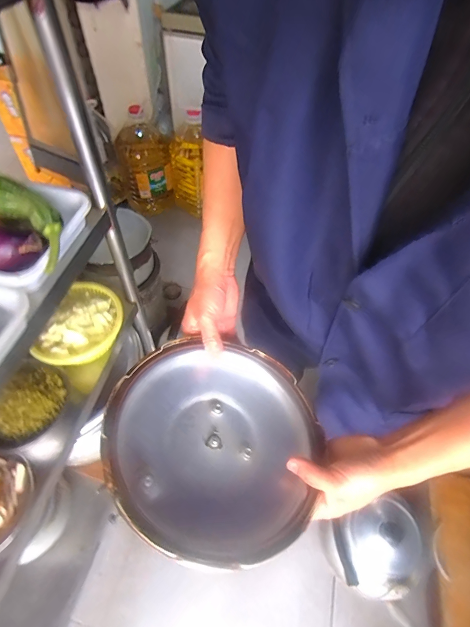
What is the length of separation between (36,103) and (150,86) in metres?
0.484

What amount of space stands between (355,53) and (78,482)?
1.189m

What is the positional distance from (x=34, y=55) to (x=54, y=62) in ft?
3.652

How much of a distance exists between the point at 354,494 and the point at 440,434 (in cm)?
11.6

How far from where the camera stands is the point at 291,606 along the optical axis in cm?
94.8

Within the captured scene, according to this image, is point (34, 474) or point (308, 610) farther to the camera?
point (308, 610)

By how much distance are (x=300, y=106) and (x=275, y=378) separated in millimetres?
360

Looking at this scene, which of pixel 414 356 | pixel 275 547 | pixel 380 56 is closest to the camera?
pixel 380 56

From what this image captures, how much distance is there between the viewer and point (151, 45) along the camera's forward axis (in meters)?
1.456

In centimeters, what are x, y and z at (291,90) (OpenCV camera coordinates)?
(3.5, -13.8, 21.7)

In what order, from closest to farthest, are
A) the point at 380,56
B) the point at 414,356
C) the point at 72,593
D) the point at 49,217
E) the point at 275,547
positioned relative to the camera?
1. the point at 380,56
2. the point at 414,356
3. the point at 275,547
4. the point at 49,217
5. the point at 72,593

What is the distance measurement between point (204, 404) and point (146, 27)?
1.613 m

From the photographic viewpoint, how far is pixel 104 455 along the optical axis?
0.364 meters

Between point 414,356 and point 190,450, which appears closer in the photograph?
point 414,356

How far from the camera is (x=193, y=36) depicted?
1467 mm

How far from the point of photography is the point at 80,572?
3.087 ft

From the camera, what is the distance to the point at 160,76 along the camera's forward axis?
1.577 metres

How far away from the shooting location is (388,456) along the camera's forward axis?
15.69 inches

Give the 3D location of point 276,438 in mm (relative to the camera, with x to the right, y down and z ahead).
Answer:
(54, 164, 461)

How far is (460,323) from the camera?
0.240 metres

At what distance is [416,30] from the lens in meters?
0.162

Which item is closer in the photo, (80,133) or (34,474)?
(80,133)

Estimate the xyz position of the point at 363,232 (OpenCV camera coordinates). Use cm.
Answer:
(9.1, -5.7, 24.7)
